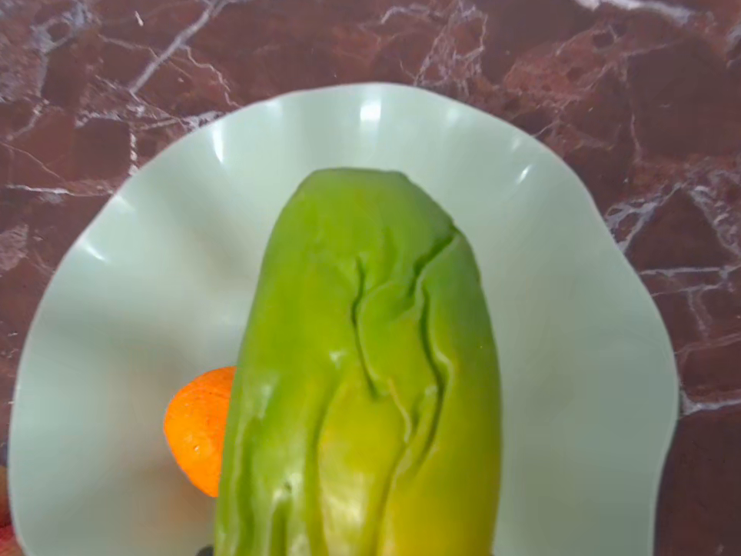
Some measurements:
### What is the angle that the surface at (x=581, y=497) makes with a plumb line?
35°

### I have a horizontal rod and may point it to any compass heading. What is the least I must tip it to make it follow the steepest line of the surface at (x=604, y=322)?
46°

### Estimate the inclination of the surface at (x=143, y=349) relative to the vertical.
33°

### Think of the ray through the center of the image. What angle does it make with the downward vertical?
22°

